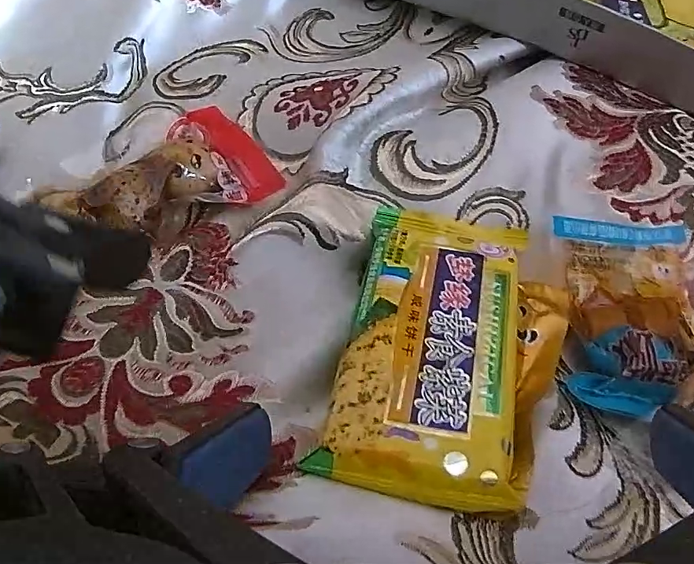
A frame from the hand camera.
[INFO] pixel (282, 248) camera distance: 211 mm
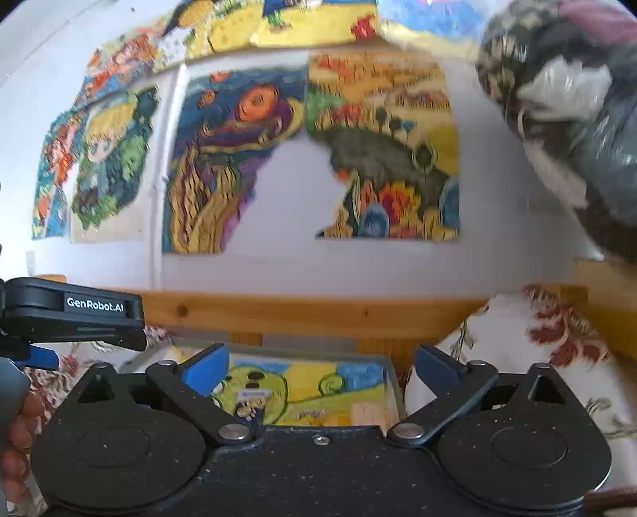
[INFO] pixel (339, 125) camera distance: 463 mm
